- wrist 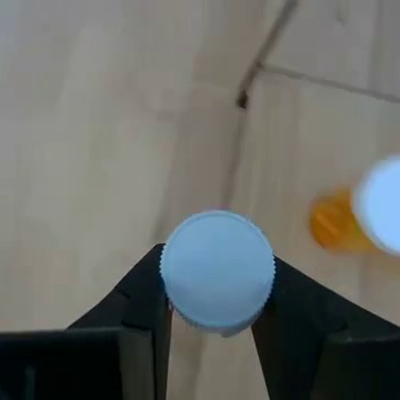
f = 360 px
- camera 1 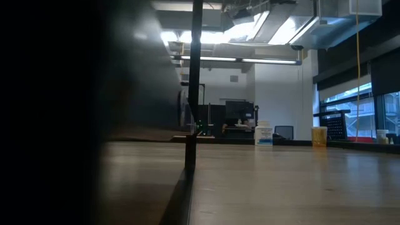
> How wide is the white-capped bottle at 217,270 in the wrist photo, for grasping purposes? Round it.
3 centimetres
